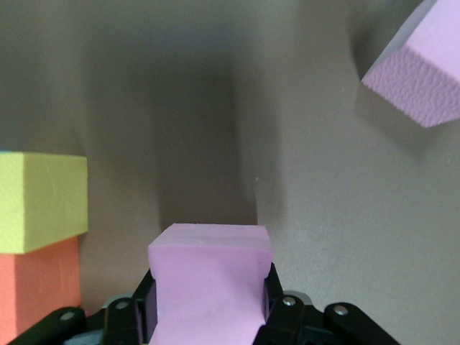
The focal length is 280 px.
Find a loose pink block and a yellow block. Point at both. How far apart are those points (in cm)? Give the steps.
Loose pink block: at (420, 67), depth ≈ 15.6 cm
Yellow block: at (39, 200), depth ≈ 17.3 cm
Gap across the image ≈ 24.1 cm
Depth gap = 17.3 - 15.6 = 1.7 cm
Distance = sqrt(gap across the image^2 + depth gap^2) = sqrt(24.1^2 + 1.7^2) = 24.2 cm
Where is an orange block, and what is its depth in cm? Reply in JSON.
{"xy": [31, 288], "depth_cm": 17.5}
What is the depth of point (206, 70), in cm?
21.7
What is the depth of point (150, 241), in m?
0.220
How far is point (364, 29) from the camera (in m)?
0.208
